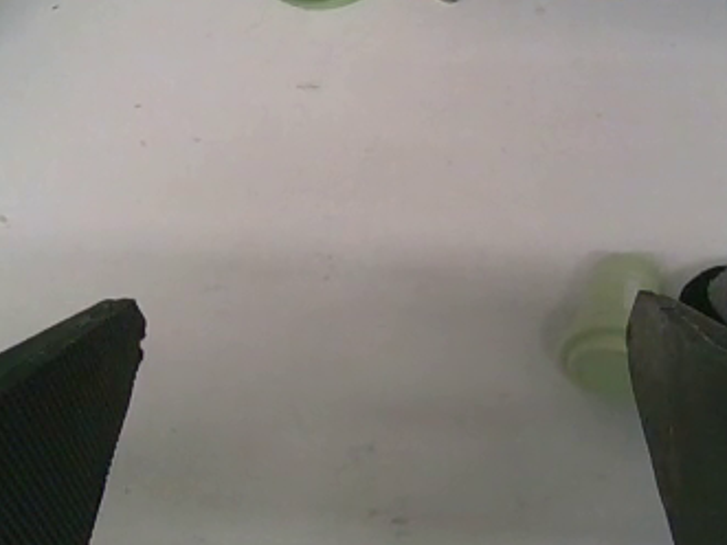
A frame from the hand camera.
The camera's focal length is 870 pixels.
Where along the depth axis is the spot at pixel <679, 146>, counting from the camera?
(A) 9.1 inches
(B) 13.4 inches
B

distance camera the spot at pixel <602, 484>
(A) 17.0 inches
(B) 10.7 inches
B

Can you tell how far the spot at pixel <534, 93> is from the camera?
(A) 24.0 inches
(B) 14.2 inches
B

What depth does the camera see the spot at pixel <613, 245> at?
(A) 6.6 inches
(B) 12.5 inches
B

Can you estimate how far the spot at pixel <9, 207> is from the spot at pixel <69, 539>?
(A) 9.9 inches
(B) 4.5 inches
A

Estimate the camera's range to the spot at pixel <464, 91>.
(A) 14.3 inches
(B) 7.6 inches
A

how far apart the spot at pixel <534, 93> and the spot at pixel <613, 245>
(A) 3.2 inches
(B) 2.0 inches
A

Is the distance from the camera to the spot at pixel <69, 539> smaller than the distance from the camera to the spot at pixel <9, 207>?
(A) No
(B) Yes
B

